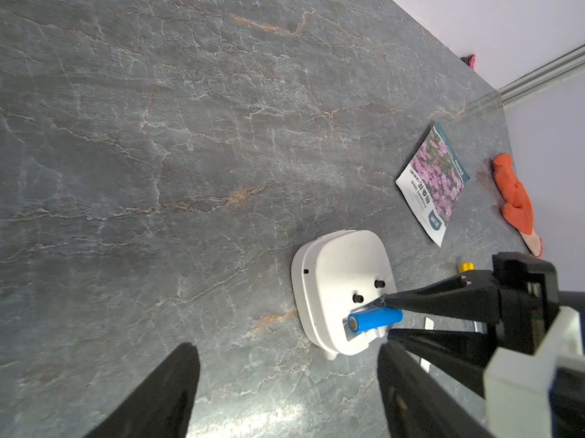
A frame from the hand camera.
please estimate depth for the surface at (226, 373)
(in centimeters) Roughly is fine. 18
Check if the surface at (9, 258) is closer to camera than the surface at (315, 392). yes
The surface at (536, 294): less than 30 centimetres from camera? yes
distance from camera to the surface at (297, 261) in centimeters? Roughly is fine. 22
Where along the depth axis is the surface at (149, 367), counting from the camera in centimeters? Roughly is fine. 16
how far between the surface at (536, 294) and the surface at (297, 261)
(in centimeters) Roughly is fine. 16
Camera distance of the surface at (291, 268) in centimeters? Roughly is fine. 22
